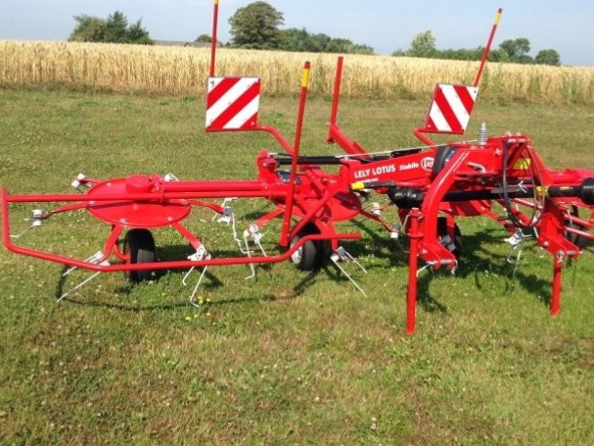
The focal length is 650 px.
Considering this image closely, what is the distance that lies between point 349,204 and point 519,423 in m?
2.57

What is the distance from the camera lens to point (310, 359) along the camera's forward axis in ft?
14.8

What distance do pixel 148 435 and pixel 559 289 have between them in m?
3.35

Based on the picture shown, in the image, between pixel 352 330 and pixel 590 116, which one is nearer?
pixel 352 330

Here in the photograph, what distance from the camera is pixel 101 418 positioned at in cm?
374

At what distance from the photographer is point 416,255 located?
4603mm

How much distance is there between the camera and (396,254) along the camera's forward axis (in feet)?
21.7

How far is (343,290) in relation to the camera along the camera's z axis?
5.62 meters

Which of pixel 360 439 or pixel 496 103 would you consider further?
pixel 496 103

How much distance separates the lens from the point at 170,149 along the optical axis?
11814mm

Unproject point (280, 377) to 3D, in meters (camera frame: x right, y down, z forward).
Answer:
(-0.11, 1.01, 4.26)

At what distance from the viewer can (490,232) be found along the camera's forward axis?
7.58 m

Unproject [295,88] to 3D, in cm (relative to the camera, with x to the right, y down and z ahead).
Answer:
(-7, -463, 2227)

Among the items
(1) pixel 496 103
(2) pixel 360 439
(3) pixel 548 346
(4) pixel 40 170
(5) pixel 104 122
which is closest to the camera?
(2) pixel 360 439

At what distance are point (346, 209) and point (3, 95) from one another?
1468 centimetres

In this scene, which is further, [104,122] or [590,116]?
[590,116]

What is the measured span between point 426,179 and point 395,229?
665 mm

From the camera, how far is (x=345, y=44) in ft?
212

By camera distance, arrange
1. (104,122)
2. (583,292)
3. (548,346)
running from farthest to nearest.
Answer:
1. (104,122)
2. (583,292)
3. (548,346)

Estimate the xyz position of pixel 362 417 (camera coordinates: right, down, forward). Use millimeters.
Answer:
(393, 1159, 3905)

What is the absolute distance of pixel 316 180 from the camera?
582 cm

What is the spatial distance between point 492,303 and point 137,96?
1629cm

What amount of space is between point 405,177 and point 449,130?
1859mm
